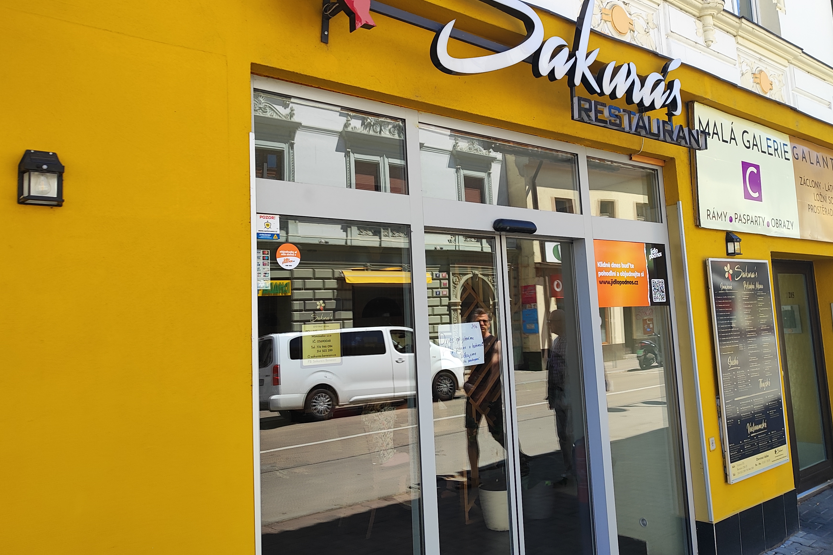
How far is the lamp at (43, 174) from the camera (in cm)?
198.8
